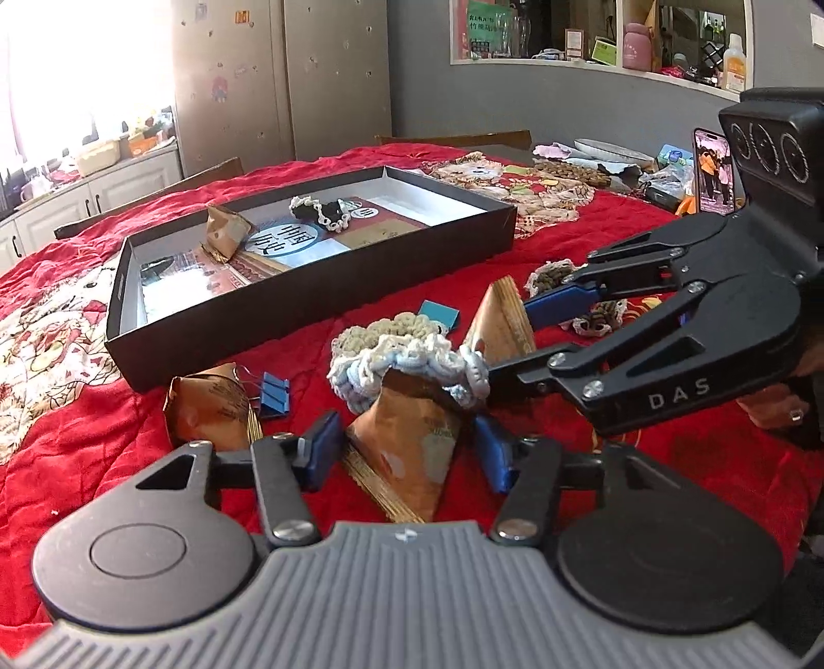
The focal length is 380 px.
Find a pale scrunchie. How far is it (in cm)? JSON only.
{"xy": [462, 372], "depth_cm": 13.1}
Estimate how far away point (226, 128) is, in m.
1.18
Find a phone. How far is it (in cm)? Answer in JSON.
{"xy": [714, 159], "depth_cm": 37.9}
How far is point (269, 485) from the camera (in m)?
0.08
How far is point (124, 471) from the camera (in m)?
0.14
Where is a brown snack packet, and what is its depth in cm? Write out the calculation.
Position in the image: (405, 437)
Edges: (385, 481), (445, 393)
Apparent span = √((445 - 385)² + (481 - 393)²) = 107 px
Actual span ≈ 3.9 cm
Distance from the camera = focal length × actual span / apparent span = 380 × 3.9 / 107 = 13.9 cm
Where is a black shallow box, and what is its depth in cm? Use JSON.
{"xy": [470, 226], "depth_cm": 28.5}
